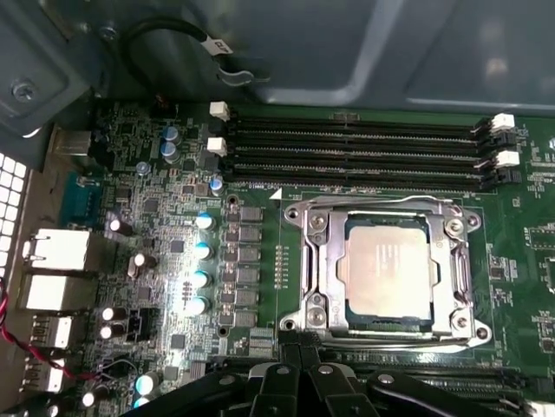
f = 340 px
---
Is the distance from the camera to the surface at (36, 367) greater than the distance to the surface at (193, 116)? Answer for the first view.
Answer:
No.
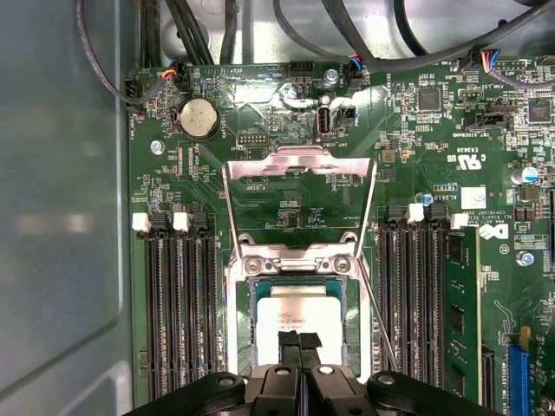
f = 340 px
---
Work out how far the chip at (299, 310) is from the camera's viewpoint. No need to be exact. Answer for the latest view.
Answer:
0.17m.
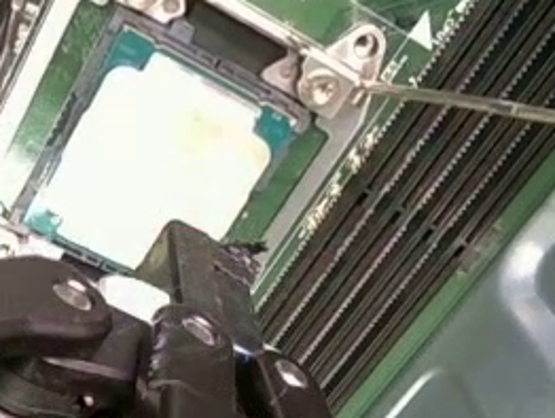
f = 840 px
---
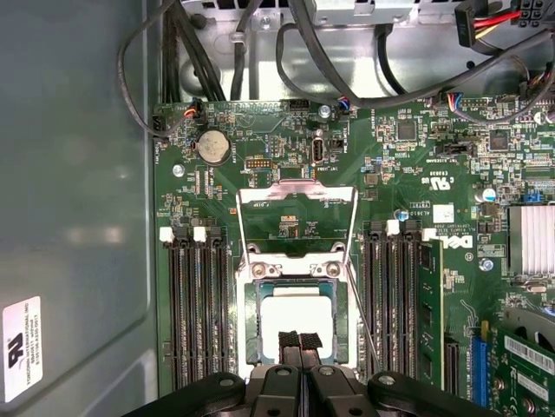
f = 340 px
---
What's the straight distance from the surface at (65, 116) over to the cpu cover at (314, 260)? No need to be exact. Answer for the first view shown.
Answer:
0.14m.
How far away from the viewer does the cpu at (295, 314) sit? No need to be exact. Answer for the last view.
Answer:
0.21m.
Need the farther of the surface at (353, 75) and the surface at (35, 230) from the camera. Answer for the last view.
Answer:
The surface at (353, 75).
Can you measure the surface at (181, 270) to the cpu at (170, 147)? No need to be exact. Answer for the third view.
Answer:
0.05m.
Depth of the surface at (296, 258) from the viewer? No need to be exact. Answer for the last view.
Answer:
0.21m.
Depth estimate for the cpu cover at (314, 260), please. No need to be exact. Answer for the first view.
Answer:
0.17m.
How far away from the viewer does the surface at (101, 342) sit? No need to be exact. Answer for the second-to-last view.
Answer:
0.11m.
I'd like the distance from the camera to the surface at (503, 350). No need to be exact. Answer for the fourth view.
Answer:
0.19m.
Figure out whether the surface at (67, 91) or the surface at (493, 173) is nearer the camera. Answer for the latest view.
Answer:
The surface at (67, 91).
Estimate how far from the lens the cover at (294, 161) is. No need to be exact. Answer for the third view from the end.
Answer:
0.17m.
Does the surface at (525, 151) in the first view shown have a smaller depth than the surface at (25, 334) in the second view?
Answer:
No.
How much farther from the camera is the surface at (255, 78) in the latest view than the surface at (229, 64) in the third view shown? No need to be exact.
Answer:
0.04m.
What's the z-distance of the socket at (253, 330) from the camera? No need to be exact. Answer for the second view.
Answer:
0.18m.
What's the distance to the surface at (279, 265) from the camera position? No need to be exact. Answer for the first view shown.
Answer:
0.17m.
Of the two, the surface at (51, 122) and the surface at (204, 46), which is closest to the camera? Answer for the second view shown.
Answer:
The surface at (51, 122).
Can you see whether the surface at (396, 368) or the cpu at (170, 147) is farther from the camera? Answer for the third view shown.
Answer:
The surface at (396, 368).
